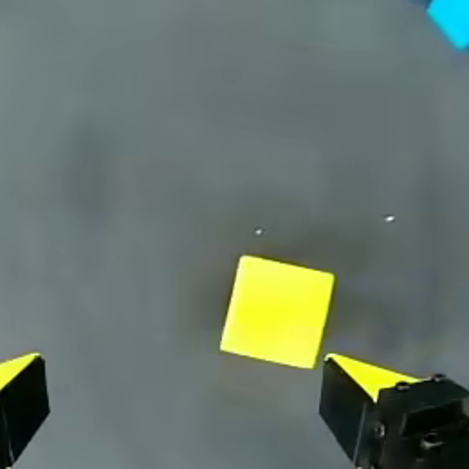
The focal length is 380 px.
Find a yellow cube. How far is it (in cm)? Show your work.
Location: (280, 302)
Endpoints: (267, 359), (288, 264)
Size in pixels = sqrt((288 - 267)^2 + (359 - 264)^2) = 97 px
Actual size ≈ 3.0 cm
Depth = focal length * actual size / size in pixels = 380 * 3.0 / 97 = 11.8 cm
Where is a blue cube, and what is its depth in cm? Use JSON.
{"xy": [468, 15], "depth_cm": 13.4}
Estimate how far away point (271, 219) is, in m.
0.15
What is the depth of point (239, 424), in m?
0.13
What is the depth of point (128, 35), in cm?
17.8
